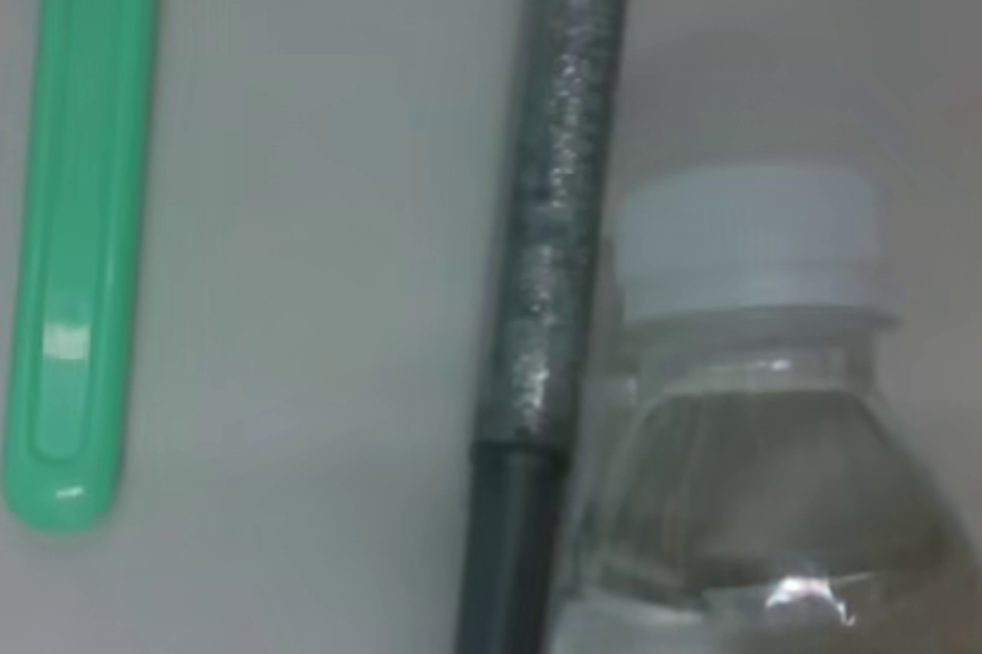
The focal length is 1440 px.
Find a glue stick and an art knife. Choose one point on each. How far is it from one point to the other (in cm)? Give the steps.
Glue stick: at (552, 227), depth ≈ 20.2 cm
Art knife: at (91, 155), depth ≈ 20.2 cm
Gap in the image plane ≈ 6.5 cm
Depth gap = 20.2 - 20.2 = 0.0 cm
Distance = √(gap in the image plane² + depth gap²) = √(6.5² + 0.0²) = 6.5 cm
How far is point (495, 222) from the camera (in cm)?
20.7
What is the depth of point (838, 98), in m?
0.21
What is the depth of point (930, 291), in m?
0.21
